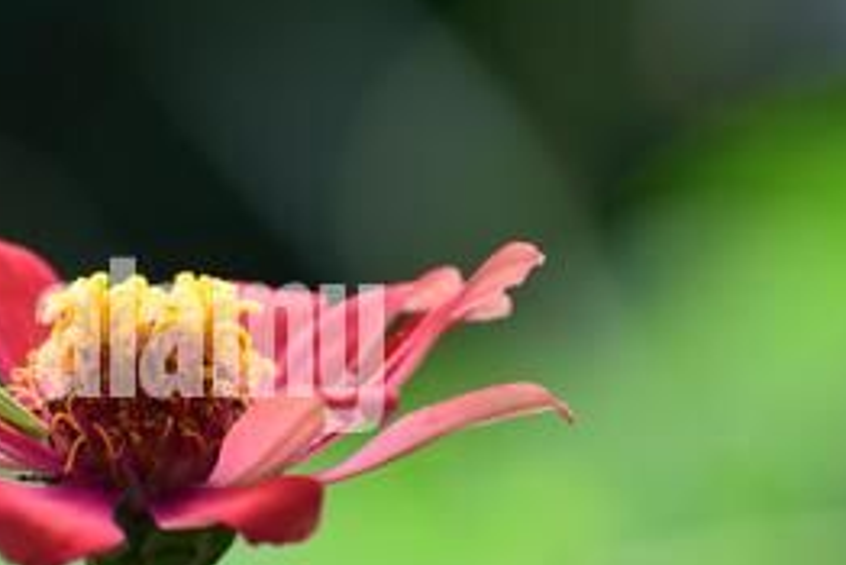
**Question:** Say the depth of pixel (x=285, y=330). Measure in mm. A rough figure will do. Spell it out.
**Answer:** two hundred thirty-eight millimetres

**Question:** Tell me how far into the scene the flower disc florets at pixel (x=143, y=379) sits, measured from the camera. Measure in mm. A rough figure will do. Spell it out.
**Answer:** two hundred nineteen millimetres

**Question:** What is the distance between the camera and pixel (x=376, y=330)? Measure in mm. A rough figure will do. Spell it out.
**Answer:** two hundred twenty-six millimetres

